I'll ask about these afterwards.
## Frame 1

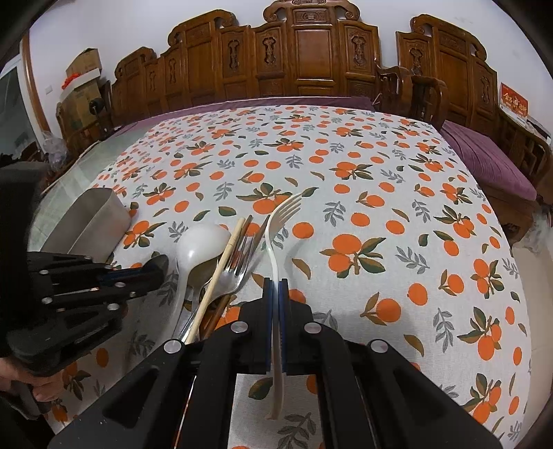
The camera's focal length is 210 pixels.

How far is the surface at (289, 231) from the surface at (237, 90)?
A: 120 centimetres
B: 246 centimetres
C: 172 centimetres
A
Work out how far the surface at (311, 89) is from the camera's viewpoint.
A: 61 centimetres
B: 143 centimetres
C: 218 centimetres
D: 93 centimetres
D
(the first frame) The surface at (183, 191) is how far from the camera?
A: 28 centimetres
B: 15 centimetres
A
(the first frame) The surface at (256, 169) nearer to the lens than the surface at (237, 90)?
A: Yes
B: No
A
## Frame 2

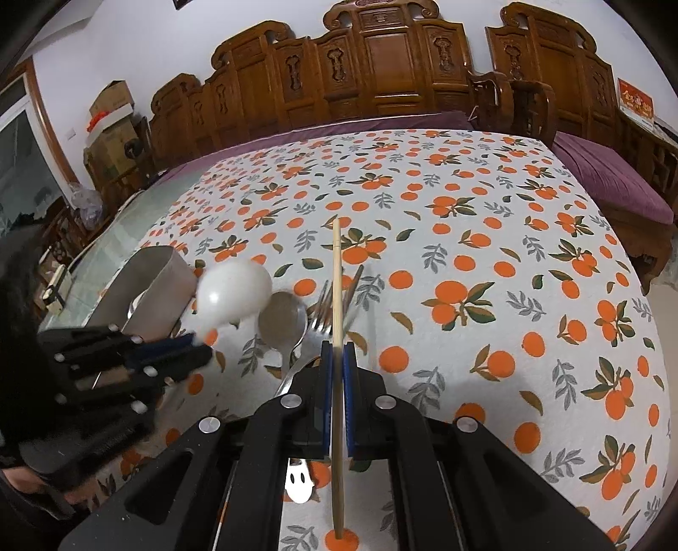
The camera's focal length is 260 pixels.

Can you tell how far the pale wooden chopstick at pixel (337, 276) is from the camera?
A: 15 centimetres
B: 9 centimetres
A
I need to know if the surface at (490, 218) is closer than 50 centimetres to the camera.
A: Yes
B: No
A
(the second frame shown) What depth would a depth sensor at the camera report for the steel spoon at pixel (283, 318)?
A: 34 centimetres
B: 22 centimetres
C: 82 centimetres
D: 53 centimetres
B
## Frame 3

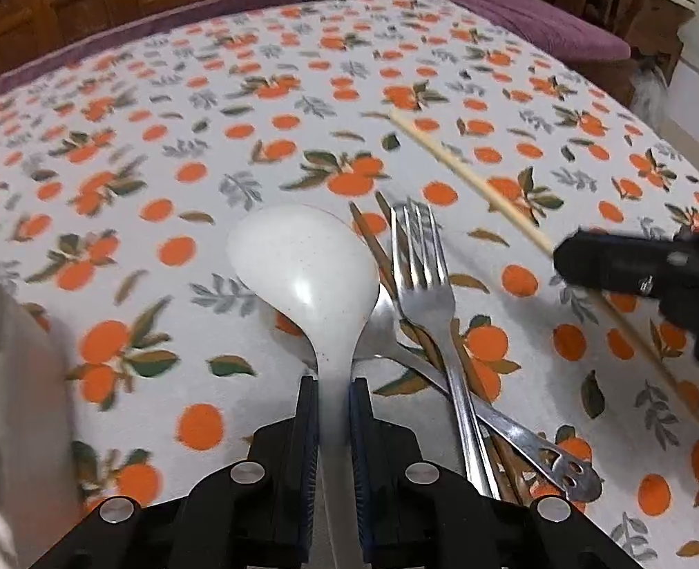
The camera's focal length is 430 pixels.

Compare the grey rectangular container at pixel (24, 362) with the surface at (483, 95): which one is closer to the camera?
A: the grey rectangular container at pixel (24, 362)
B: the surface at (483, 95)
A
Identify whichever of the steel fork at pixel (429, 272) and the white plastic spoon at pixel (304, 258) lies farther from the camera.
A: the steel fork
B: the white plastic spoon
A
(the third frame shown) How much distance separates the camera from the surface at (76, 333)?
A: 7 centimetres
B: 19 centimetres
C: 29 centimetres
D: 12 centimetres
B
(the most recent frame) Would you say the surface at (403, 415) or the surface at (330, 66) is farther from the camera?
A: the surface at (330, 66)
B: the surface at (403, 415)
A
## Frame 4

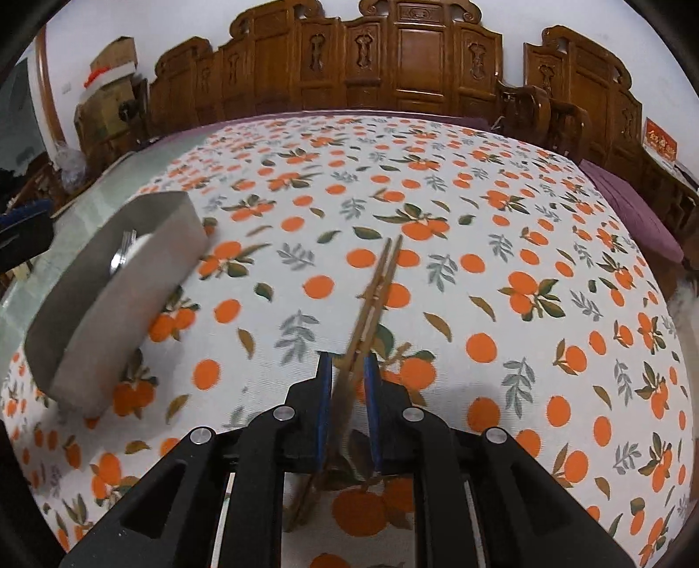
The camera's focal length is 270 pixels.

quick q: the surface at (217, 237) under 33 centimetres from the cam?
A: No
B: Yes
B
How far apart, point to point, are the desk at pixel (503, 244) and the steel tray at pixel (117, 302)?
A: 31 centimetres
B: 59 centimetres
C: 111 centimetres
A
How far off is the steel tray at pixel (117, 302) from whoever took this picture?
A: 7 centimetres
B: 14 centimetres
B
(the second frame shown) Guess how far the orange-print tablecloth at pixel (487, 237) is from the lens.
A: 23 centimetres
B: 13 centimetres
A
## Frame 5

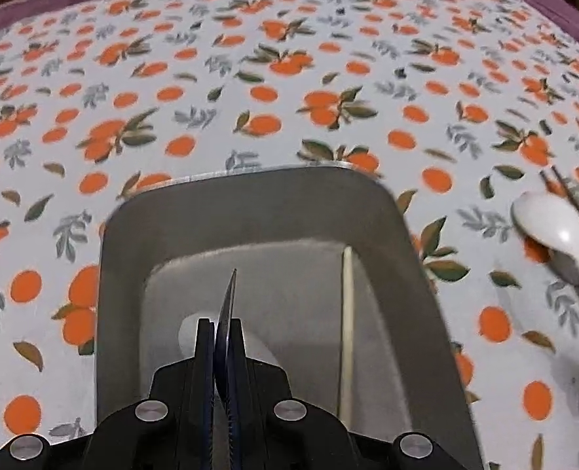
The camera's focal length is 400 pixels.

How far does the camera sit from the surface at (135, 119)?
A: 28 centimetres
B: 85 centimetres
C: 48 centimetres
A
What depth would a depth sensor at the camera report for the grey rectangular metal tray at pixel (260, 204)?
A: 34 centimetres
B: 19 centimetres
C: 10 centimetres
B
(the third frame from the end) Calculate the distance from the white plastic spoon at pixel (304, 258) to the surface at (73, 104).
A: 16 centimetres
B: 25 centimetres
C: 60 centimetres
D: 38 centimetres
D
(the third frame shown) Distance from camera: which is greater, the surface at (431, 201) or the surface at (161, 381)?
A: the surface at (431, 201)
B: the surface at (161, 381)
A
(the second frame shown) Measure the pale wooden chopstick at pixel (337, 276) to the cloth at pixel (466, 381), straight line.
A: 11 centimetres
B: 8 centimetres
A
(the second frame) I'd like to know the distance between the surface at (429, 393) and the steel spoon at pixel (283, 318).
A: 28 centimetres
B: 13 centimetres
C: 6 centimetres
B
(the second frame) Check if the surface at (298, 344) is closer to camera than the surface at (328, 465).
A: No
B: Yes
A
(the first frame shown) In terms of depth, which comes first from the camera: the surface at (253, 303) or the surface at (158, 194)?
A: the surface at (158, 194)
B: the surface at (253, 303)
B
